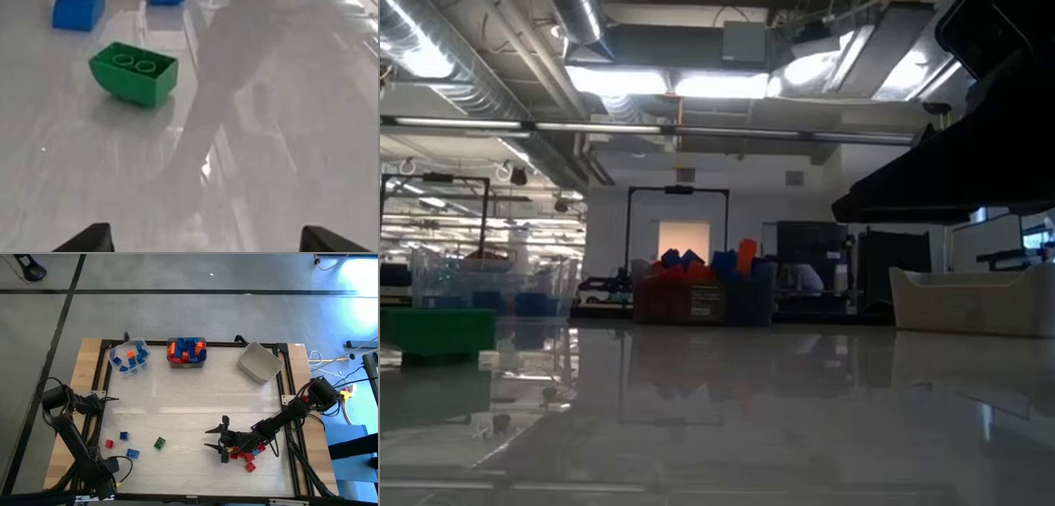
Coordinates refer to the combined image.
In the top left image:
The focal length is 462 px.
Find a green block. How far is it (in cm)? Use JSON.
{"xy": [133, 71], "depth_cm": 28.0}
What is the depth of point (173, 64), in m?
0.287
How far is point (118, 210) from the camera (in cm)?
22.5
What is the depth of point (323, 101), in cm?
31.2
